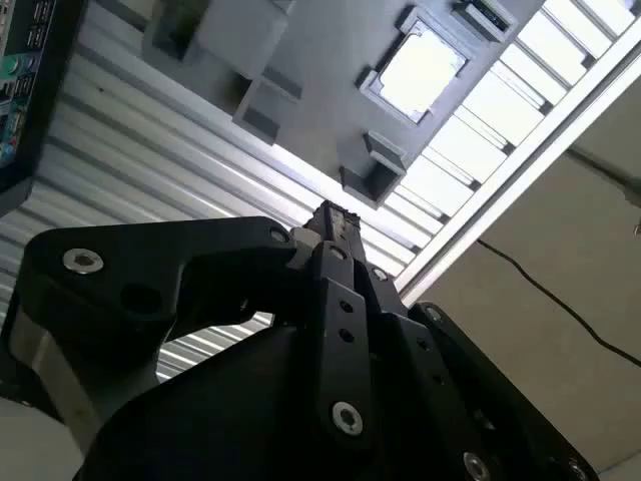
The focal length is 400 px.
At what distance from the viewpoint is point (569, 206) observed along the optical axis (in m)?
1.269

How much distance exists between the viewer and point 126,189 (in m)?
0.343

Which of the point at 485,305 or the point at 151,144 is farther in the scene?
the point at 485,305

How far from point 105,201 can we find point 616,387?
2.207 m

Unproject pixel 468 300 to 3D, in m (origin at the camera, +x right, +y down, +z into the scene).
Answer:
(0.558, 0.227, 1.485)

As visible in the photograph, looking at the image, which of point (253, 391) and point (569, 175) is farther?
point (569, 175)

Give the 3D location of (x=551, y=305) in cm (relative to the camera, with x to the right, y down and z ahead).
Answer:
(88.2, 25.0, 149.8)

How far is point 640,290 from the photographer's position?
4.756 feet

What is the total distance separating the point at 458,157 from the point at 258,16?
0.757ft

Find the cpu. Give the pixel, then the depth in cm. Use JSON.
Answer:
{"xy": [421, 73], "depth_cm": 27.8}

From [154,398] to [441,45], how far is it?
285mm

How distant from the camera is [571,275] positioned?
141.9cm

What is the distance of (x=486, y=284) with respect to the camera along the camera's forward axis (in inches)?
56.91

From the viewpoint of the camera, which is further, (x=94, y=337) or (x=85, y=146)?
(x=85, y=146)

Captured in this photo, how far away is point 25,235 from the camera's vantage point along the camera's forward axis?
0.365 metres

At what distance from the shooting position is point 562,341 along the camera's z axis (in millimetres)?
1606

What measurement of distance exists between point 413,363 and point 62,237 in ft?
0.240

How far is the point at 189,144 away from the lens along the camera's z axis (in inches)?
12.74
